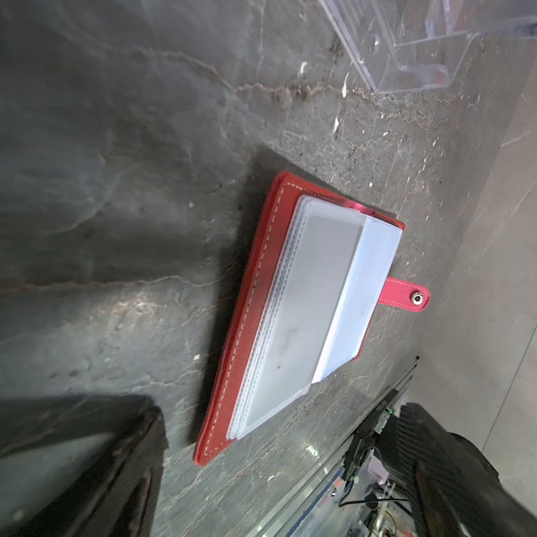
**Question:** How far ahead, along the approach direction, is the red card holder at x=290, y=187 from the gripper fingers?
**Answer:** 3.5 centimetres.

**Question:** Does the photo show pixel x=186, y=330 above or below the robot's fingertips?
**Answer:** Above.

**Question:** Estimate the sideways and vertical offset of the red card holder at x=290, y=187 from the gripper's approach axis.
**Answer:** 0.3 centimetres right, 6.2 centimetres up.

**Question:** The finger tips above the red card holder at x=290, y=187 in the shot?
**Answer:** No.

